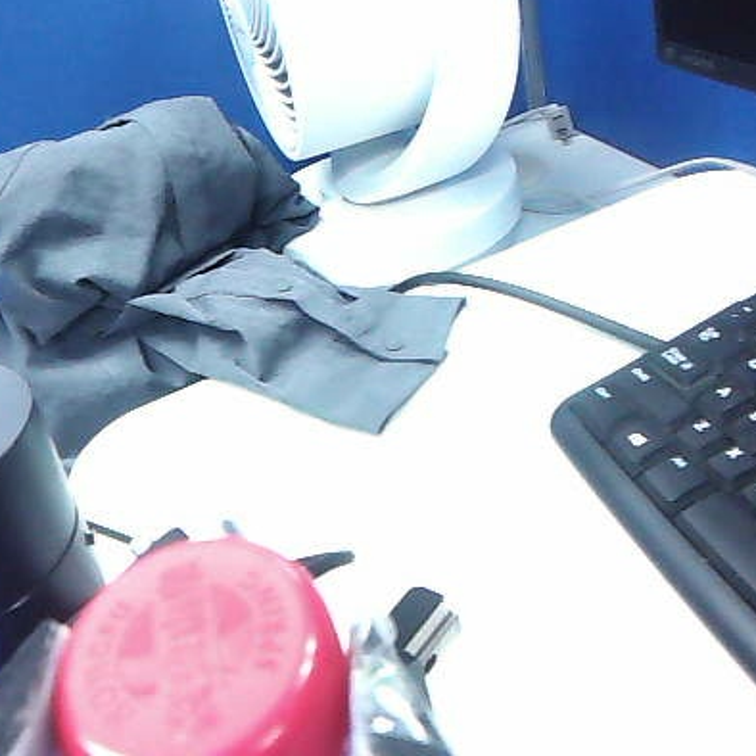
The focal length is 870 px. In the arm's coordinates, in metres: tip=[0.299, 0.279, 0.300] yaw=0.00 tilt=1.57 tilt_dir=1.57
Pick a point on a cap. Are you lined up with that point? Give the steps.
Cap: pixel (204, 651)
Where the gripper would land if lowered straight down: (207, 632)
Offset right in the image ~ 0.002 m
Offset up in the image ~ -0.006 m
Image right, in the arm's axes = (cos(yaw), sin(yaw)) = (cos(0.00), sin(0.00)) = (1.000, 0.000)
Image up, in the arm's axes = (-sin(yaw), cos(yaw)) = (0.000, 1.000)
Move = offset right * image right + offset up * image up = 0.002 * (1.000, 0.000) + (-0.006) * (0.000, 1.000) = (0.002, -0.006) m
New position = tip + move = (0.299, 0.279) + (0.002, -0.006) = (0.301, 0.273) m
Distance to move = sqrt(0.002**2 + (-0.006)**2) = 0.006 m
Lined up (within 0.02 m)? 0.006 < 0.02, so yes
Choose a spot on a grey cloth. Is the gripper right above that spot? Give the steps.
Grey cloth: pixel (146, 259)
Where the gripper would land if lowered straight down: (207, 632)
Offset right in the image ~ -0.125 m
Offset up in the image ~ 0.395 m
Image right, in the arm's axes = (cos(yaw), sin(yaw)) = (cos(0.00), sin(0.00)) = (1.000, 0.000)
Image up, in the arm's axes = (-sin(yaw), cos(yaw)) = (0.000, 1.000)
Move = offset right * image right + offset up * image up = -0.125 * (1.000, 0.000) + 0.395 * (0.000, 1.000) = (-0.125, 0.395) m
New position = tip + move = (0.299, 0.279) + (-0.125, 0.395) = (0.174, 0.674) m
Distance to move = sqrt((-0.125)**2 + 0.395**2) = 0.414 m
Lined up (within 0.02 m)? 0.414 >= 0.02, so no
